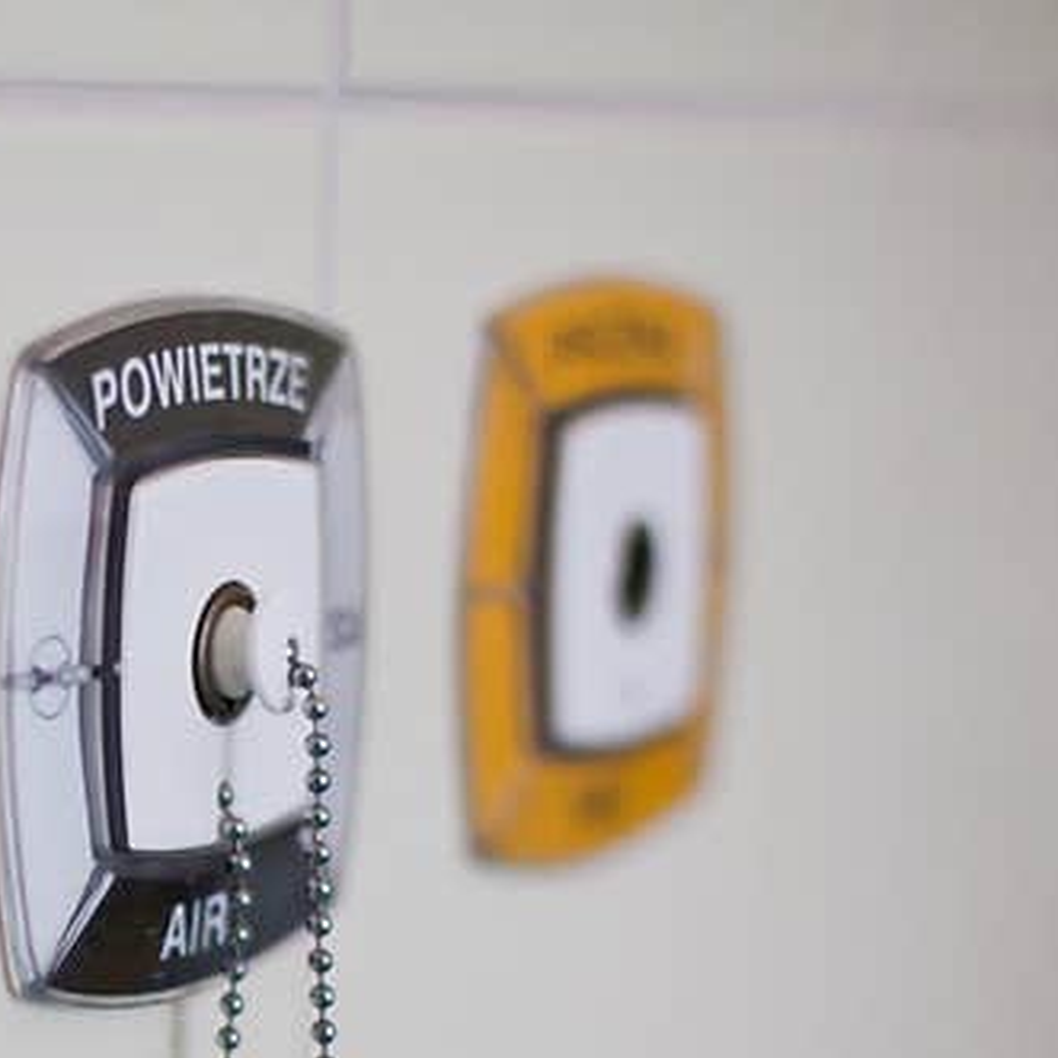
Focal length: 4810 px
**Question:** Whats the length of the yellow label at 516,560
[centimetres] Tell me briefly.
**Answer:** I'd put the yellow label at 516,560 at 9.3 cm.

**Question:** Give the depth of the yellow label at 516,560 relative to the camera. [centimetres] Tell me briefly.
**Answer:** About 76.2 cm from the camera.

